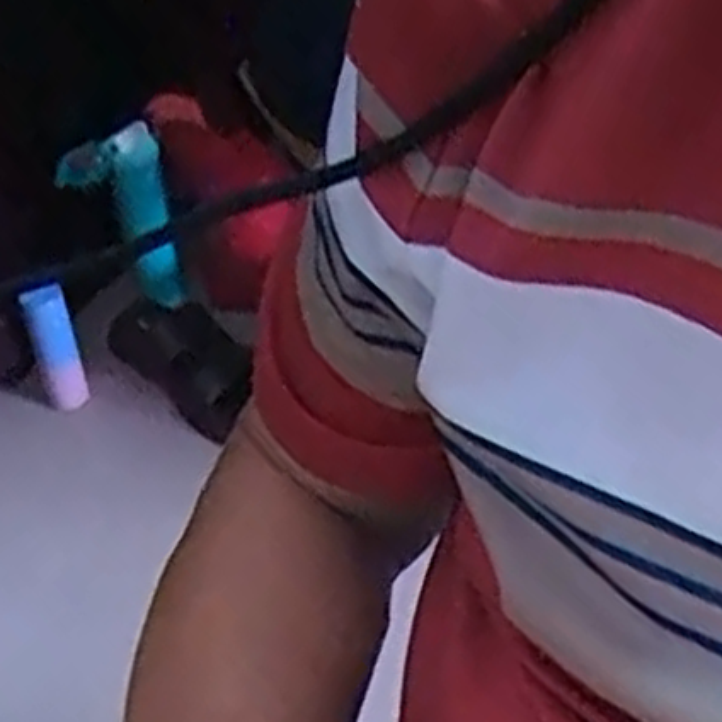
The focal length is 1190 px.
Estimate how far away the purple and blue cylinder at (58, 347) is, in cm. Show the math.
Endpoints: (38, 288), (75, 409)
Real size ≈ 13.6 cm
Size in the image = sqrt((75 - 38)^2 + (409 - 288)^2) = 127 px
Distance = focal length * real size / size in the image = 1190 * 13.6 / 127 = 127.4 cm
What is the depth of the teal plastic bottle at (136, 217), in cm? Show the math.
Endpoints: (66, 153), (186, 300)
Real size ≈ 21.4 cm
Size in the image = sqrt((186 - 66)^2 + (300 - 153)^2) = 190 px
Distance = focal length * real size / size in the image = 1190 * 21.4 / 190 = 134.0 cm
